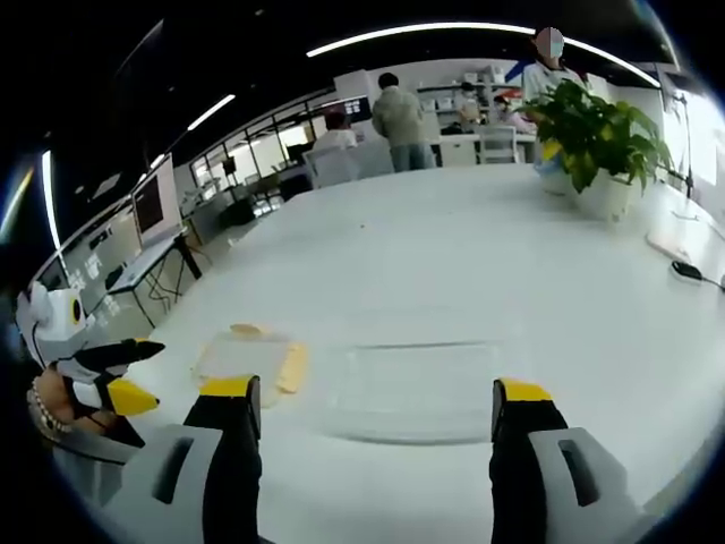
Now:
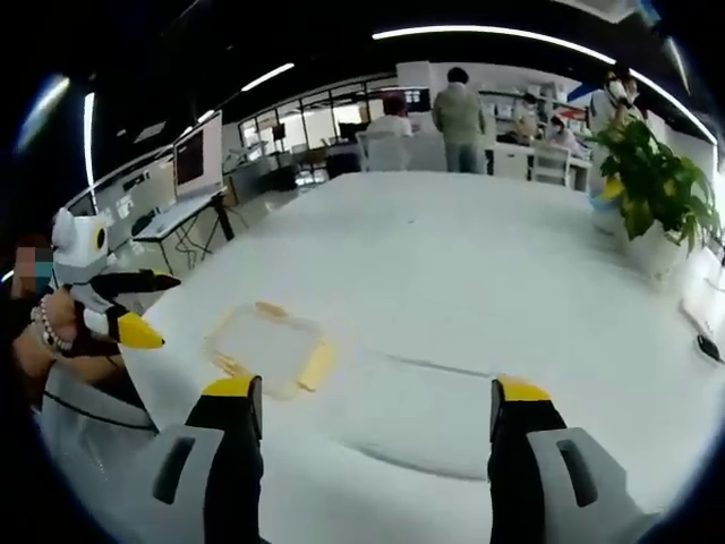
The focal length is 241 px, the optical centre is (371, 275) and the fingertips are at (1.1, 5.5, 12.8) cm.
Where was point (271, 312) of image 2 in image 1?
[246, 332]
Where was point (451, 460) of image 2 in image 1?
[447, 428]
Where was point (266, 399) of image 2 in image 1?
[262, 401]
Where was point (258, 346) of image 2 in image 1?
[239, 363]
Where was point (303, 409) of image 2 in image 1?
[287, 411]
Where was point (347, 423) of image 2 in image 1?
[332, 415]
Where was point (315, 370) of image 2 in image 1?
[293, 375]
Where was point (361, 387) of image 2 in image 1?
[339, 380]
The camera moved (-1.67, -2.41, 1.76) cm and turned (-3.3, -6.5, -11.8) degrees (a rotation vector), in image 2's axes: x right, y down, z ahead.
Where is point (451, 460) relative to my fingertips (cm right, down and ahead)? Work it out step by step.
In image 1: (447, 428)
Lens distortion: too large to triangulate
Estimated depth ≈ 15.1 cm
Right of the camera ≈ 6.8 cm
Down from the camera ≈ 15.8 cm
Offset = (right, down, depth) - fingertips = (6.8, 15.8, 15.1) - (1.1, 5.5, 12.8) = (5.7, 10.3, 2.3) cm
Between the fingers? no
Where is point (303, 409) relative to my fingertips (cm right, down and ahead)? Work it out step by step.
In image 1: (287, 411)
Lens distortion: significant, but it mostly cancels in the depth
Corrected for the turn = (287, 411) rotated by (3.3, 6.5, 11.8) degrees = (296, 373)
Disparity in y = 373 - 409 = -36 px
Pixels from centre = 373 - 275 = 98 px
Depth = (focal length · move down - pixels from centre · move ahead) / disparity = (241 · (-2.41) - 98 · 1.76) / (-36) = (-580.81 - 172.48) / (-36) = -753.29 / (-36) = 20.9 cm
Right of the camera ≈ -6.9 cm
Down from the camera ≈ 13.6 cm
Offset = (right, down, depth) - fingertips = (-6.9, 13.6, 20.9) - (1.1, 5.5, 12.8) = (-8.0, 8.1, 8.1) cm
Between the fingers? no
